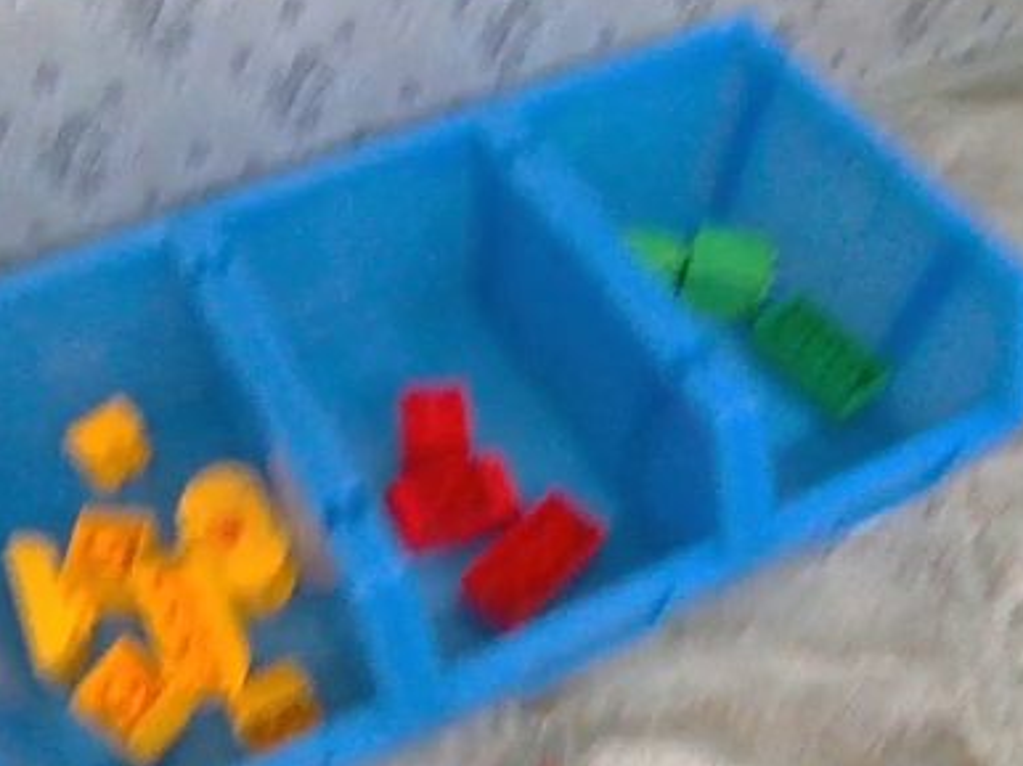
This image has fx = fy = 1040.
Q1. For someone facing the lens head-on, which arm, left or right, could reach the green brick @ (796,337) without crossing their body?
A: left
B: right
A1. A

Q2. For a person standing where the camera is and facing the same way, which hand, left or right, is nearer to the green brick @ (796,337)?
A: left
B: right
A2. B

